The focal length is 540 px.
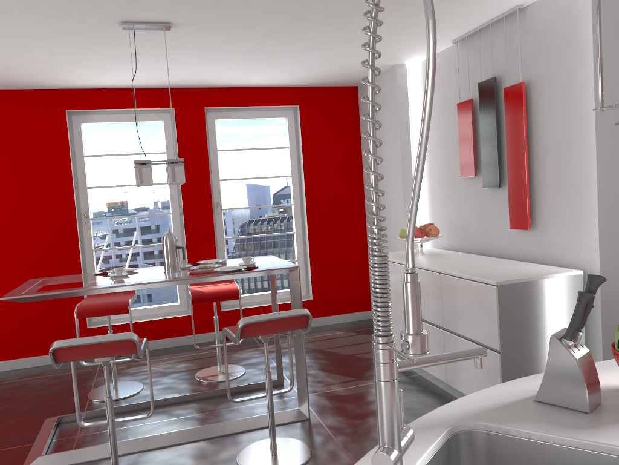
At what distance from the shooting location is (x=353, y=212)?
19.6ft

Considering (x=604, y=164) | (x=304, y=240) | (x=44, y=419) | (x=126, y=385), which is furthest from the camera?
(x=304, y=240)

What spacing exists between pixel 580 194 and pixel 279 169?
128 inches

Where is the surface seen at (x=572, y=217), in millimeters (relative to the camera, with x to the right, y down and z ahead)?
(1646, -97, 3359)

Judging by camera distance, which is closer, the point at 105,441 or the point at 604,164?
the point at 604,164

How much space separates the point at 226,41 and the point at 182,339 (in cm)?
301

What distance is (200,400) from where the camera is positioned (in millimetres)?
3930

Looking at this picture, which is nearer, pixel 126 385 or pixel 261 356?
pixel 126 385

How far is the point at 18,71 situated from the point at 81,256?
178 cm

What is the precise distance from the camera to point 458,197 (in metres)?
4.57

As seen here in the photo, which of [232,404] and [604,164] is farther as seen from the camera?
[232,404]

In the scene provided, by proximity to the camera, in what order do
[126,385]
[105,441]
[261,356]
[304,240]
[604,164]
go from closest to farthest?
1. [604,164]
2. [105,441]
3. [126,385]
4. [261,356]
5. [304,240]

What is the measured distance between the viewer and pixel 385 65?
5.03 m

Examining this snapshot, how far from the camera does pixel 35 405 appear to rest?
4.05m

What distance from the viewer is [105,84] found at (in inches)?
197

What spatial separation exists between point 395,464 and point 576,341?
66cm

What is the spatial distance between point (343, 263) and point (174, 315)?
1.89 metres

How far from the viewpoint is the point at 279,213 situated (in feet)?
19.2

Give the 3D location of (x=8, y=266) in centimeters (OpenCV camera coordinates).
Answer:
(-281, 31, 500)

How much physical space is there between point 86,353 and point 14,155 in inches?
127

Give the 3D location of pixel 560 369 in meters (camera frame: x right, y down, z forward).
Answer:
(0.61, 0.33, 1.31)

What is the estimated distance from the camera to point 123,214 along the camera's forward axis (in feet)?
17.7

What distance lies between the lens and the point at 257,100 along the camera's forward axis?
18.4 feet
